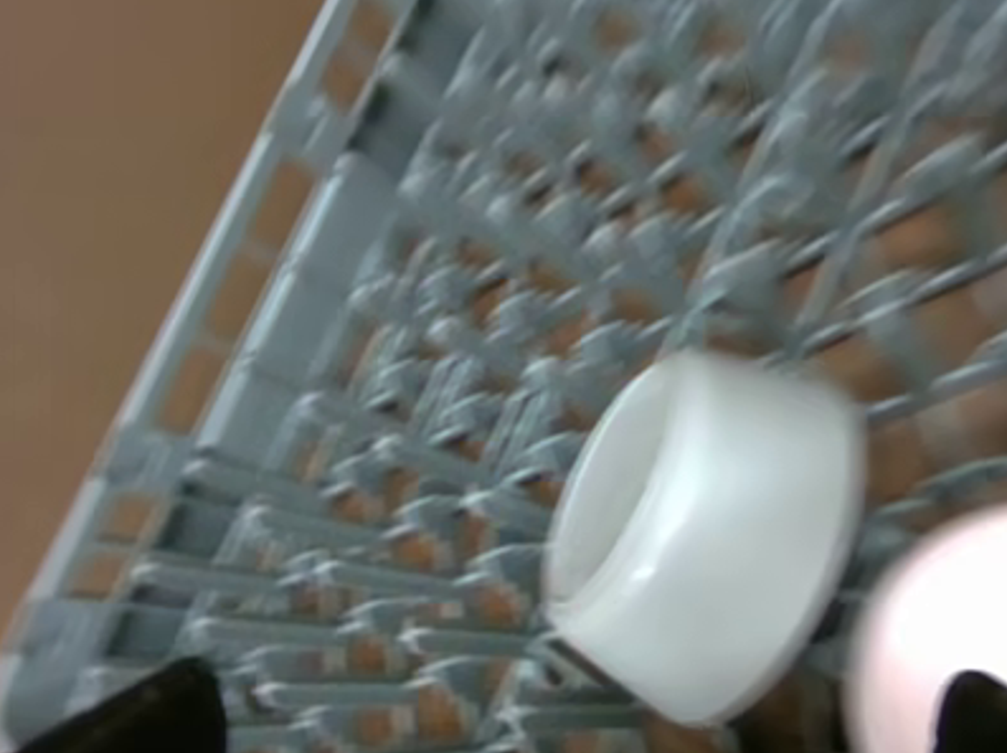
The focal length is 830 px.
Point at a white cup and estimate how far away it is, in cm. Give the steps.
Position in the image: (714, 490)
Edges: (626, 685), (781, 374)
Size in the image = sqrt((781 - 626)^2 + (685 - 374)^2) = 347 px
True size ≈ 10.3 cm
Distance = focal length * true size / size in the image = 830 * 10.3 / 347 = 24.6 cm
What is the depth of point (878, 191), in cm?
32.7
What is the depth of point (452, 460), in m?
0.40
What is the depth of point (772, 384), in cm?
24.7
